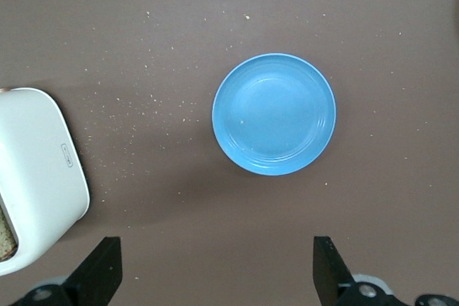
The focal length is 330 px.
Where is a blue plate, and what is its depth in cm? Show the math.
Position in the image: (274, 113)
Edges: (230, 158), (317, 70)
Size in pixels = sqrt((317 - 230)^2 + (158 - 70)^2) = 124 px
Actual size ≈ 19.7 cm
Distance from the camera = focal length * actual size / size in pixels = 330 * 19.7 / 124 = 52.4 cm
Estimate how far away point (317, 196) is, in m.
0.571
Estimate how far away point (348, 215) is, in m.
0.581
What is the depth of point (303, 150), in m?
0.542
